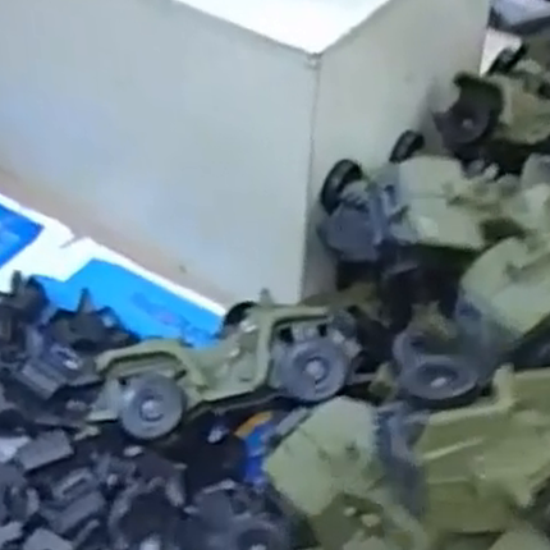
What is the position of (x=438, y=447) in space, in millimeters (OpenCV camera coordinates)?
(87, 92, 523)

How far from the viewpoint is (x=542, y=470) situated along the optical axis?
0.522 meters

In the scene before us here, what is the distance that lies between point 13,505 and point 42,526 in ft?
0.079

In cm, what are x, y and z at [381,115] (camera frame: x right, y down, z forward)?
(8.8, -13.2, 80.7)

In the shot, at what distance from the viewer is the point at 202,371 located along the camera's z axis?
0.681m

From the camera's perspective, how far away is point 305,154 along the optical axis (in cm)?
74.8

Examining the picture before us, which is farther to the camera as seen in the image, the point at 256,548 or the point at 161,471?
the point at 161,471

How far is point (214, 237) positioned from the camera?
87.8cm

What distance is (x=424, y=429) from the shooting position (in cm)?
52.5

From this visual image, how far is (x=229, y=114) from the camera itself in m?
0.756

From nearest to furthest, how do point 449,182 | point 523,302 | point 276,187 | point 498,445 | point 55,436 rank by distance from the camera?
1. point 498,445
2. point 523,302
3. point 449,182
4. point 55,436
5. point 276,187

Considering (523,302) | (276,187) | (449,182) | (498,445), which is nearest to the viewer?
(498,445)

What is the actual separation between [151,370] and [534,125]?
361 millimetres

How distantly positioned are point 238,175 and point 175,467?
247mm

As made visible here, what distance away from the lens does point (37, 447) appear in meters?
0.713

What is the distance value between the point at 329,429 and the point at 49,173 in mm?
487

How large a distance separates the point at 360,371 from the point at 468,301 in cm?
10.6

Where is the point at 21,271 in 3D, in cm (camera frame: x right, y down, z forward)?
(-22.9, -0.3, 88.8)

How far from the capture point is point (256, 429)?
767mm

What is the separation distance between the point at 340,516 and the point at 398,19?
37.3 centimetres

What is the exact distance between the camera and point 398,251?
0.636 m

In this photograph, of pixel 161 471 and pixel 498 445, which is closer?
pixel 498 445
